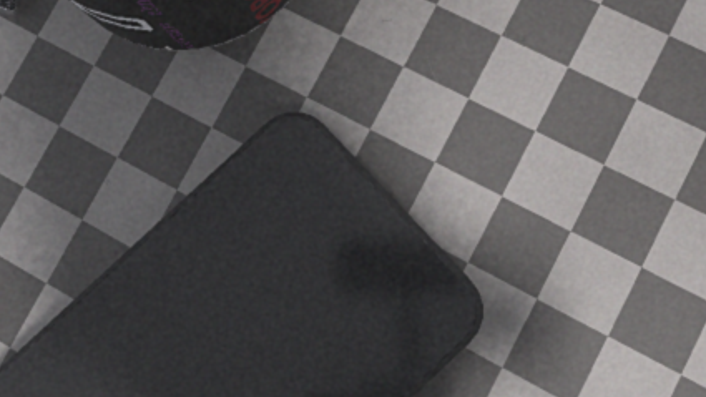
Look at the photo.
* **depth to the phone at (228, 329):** 0.16m
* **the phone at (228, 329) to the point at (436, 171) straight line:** 0.06m
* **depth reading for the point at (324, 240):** 0.16m
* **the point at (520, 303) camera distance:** 0.16m
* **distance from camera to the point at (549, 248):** 0.17m
